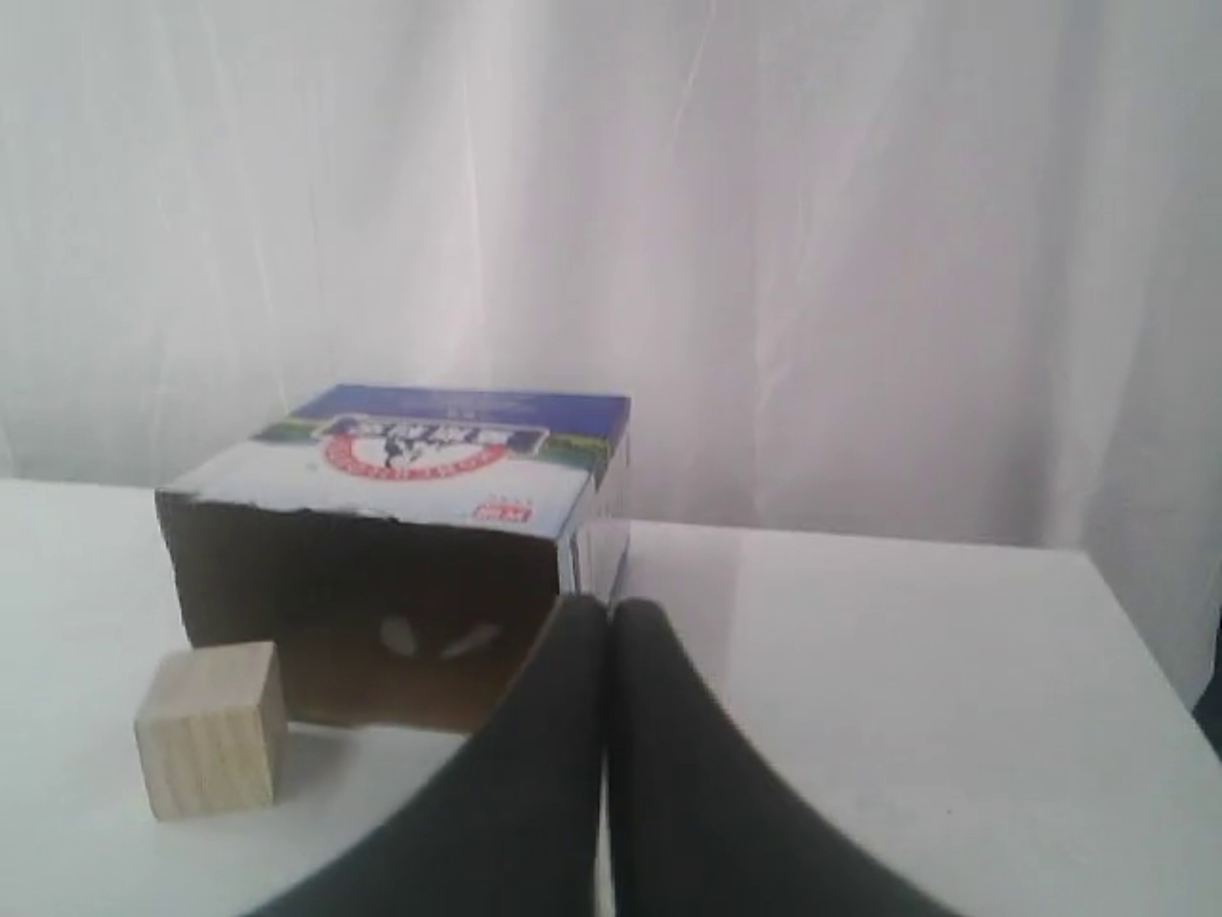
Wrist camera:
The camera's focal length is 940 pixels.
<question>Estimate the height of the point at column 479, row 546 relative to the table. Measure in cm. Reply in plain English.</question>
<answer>Its height is 12 cm.</answer>
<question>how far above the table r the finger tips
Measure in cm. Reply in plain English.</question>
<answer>The drop is 29 cm.</answer>
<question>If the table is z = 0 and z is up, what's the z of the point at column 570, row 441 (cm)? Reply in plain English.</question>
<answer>It's 13 cm up.</answer>
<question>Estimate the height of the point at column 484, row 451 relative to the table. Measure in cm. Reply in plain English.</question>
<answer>It's 14 cm up.</answer>
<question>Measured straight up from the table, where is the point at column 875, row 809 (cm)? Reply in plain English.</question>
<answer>It's 0 cm up.</answer>
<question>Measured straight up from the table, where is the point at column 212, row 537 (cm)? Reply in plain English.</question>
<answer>Its height is 11 cm.</answer>
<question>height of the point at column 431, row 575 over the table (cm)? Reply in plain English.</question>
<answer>It's 9 cm up.</answer>
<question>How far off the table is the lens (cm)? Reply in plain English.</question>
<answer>The camera is at 37 cm.</answer>
